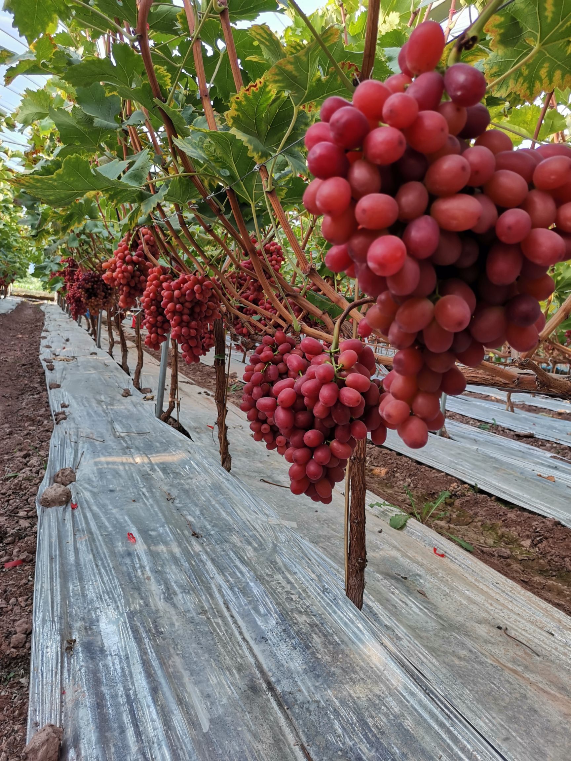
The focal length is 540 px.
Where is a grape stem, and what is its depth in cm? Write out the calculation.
Location: (342, 319)
Edge pixels: (330, 350), (366, 296)
Size in pixels = √((366 - 330)² + (350 - 296)²) = 65 px
Physical size ≈ 6.7 cm
Depth = focal length · physical size / size in pixels = 540 · 6.7 / 65 = 55.7 cm
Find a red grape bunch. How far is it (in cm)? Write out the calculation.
Location: (313, 406)
Edge pixels: (281, 330), (329, 501)
Size in pixels = √((329 - 281)² + (501 - 330)²) = 178 px
Physical size ≈ 19.9 cm
Depth = focal length · physical size / size in pixels = 540 · 19.9 / 178 = 60.4 cm
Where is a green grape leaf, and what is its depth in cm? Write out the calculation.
Location: (74, 184)
Edge pixels: (13, 181), (138, 193)
Size in pixels = √((138 - 13)² + (193 - 181)²) = 126 px
Physical size ≈ 17.7 cm
Depth = focal length · physical size / size in pixels = 540 · 17.7 / 126 = 75.9 cm
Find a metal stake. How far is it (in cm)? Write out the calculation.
Location: (162, 377)
Edge pixels: (158, 417), (169, 333)
Size in pixels = √((169 - 158)² + (417 - 333)²) = 85 px
Physical size ≈ 33.1 cm
Depth = focal length · physical size / size in pixels = 540 · 33.1 / 85 = 210.3 cm
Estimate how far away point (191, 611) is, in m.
0.972
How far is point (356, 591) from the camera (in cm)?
98.3
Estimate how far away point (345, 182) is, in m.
0.323
